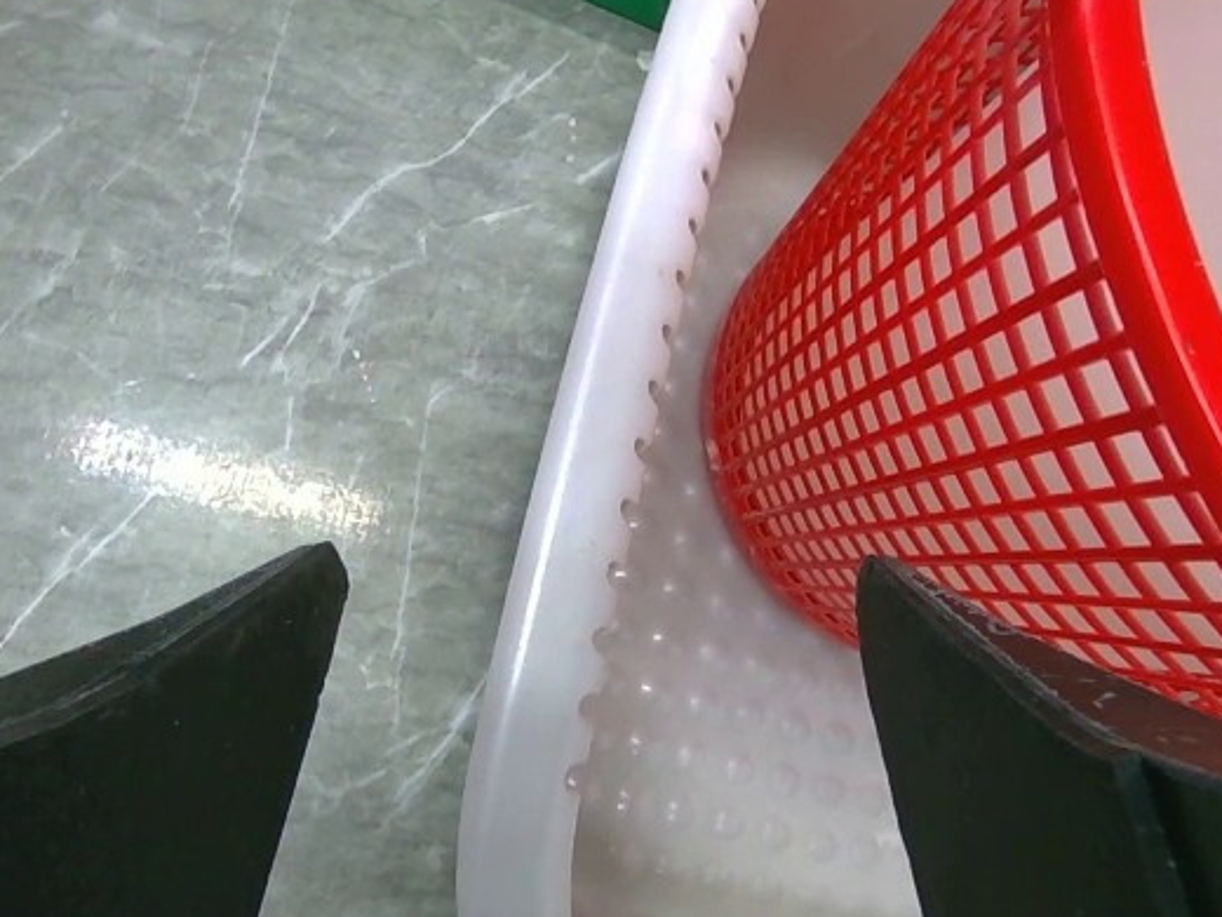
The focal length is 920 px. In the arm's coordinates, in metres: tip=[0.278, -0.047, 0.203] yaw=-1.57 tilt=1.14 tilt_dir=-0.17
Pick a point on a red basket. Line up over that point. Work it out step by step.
Red basket: at (990, 363)
Going straight down, the gripper lands at: (570, 579)
Error right in the image ≈ 0.070 m
Error up in the image ≈ 0.040 m
Image right, in the arm's axes = (cos(yaw), sin(yaw)) = (cos(-1.57), sin(-1.57)) = (0.001, -1.000)
Image up, in the arm's axes = (-sin(yaw), cos(yaw)) = (1.000, 0.001)
Move = error right * image right + error up * image up = 0.070 * (0.001, -1.000) + 0.040 * (1.000, 0.001) = (0.040, -0.070) m
Target = tip + move = (0.278, -0.047) + (0.040, -0.070) = (0.318, -0.117) m
Distance to move = sqrt(0.040^2 + (-0.070)^2) = 0.081 m
Lined up already (within 0.02 m)? 0.081 >= 0.02, so no
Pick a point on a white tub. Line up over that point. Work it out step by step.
White tub: at (588, 504)
Going straight down, the gripper lands at: (570, 579)
Error right in the image ≈ 0.003 m
Error up in the image ≈ 0.013 m
Image right, in the arm's axes = (cos(yaw), sin(yaw)) = (cos(-1.57), sin(-1.57)) = (0.001, -1.000)
Image up, in the arm's axes = (-sin(yaw), cos(yaw)) = (1.000, 0.001)
Move = error right * image right + error up * image up = 0.003 * (0.001, -1.000) + 0.013 * (1.000, 0.001) = (0.013, -0.003) m
Target = tip + move = (0.278, -0.047) + (0.013, -0.003) = (0.291, -0.050) m
Distance to move = sqrt(0.013^2 + (-0.003)^2) = 0.013 m
Lined up already (within 0.02 m)? 0.013 < 0.02, so yes
